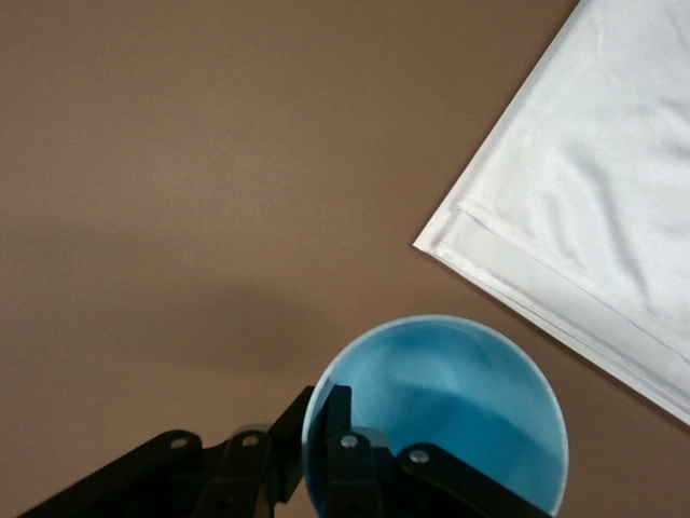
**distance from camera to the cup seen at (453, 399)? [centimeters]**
around 19.2 cm

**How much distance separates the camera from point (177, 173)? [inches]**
around 13.3 in

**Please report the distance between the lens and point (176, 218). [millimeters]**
around 341 mm

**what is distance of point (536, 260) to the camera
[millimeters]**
around 316 mm

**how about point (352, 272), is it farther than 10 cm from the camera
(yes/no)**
yes

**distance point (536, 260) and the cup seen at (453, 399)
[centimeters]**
around 16.9 cm

